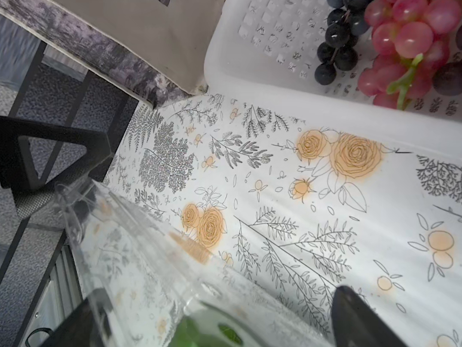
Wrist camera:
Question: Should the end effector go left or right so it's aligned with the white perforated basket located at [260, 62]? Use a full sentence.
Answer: With respect to the fingers, the white perforated basket located at [260, 62] is located on the right.

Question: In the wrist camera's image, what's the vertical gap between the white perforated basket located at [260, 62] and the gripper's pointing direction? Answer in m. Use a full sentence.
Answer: In the eye-in-hand camera, the up/down gap between the gripper's aim and the white perforated basket located at [260, 62] is 0.032 m up.

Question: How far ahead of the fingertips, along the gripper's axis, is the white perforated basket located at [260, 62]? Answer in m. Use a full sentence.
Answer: In the pointing direction, the distance still to close between the jaws and the white perforated basket located at [260, 62] is 0.183 m.

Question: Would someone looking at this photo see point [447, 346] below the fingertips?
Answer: Yes.

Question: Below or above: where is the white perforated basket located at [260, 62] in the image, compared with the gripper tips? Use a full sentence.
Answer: The white perforated basket located at [260, 62] appears above the gripper tips in the image.

